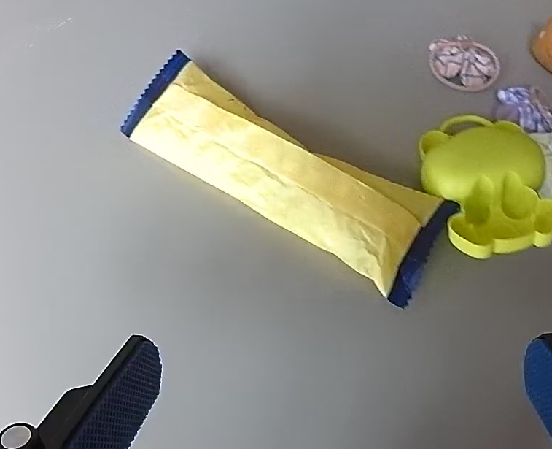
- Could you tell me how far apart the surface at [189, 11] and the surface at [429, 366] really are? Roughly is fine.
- About 23 centimeters.
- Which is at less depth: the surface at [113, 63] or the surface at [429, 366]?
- The surface at [429, 366] is the nearer one.
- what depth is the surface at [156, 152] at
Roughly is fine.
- 20 centimeters or so.
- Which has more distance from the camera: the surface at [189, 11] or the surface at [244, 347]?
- It would be the surface at [189, 11].
